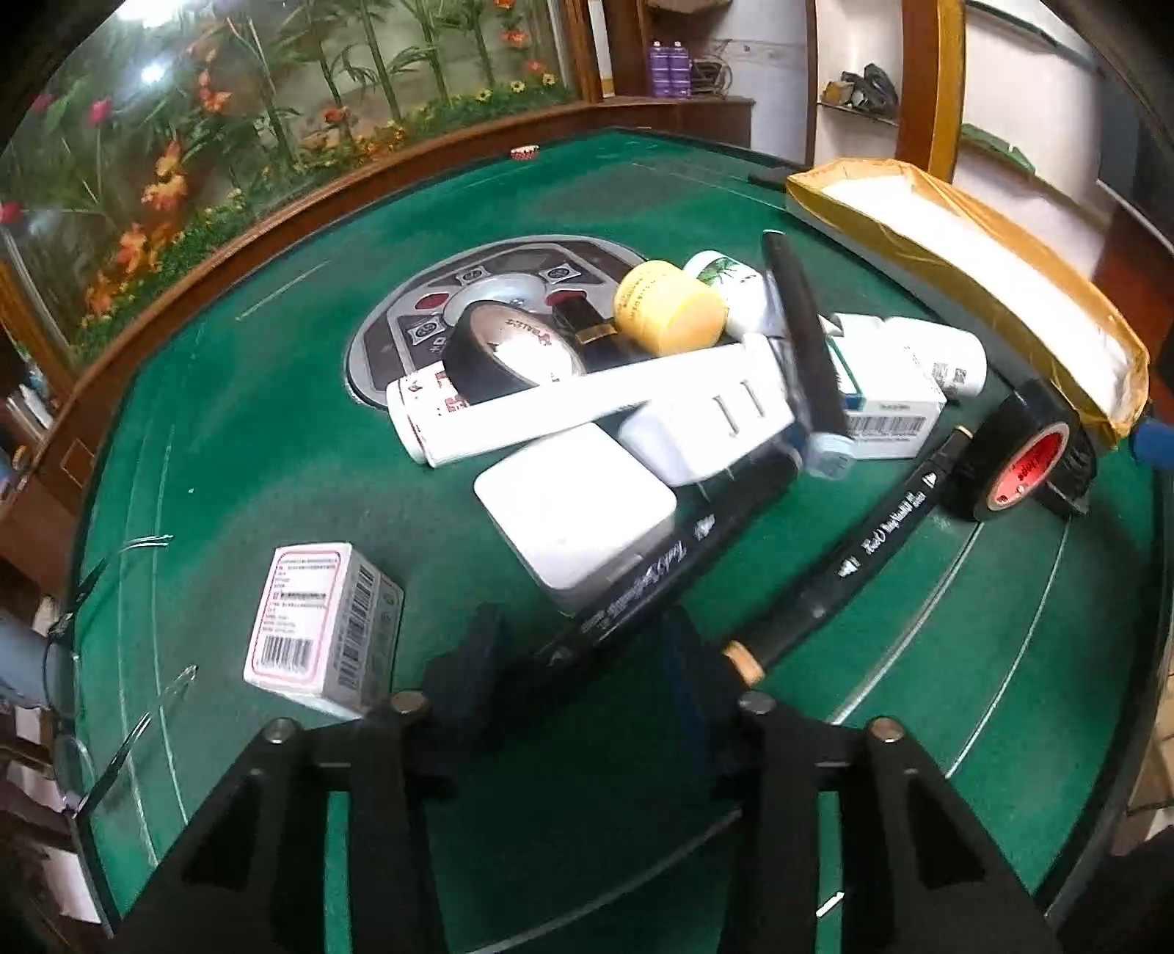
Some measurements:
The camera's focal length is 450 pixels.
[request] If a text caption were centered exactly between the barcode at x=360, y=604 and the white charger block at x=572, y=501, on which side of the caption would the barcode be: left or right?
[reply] left
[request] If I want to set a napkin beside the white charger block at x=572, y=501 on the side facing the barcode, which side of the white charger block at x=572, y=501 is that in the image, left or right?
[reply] left
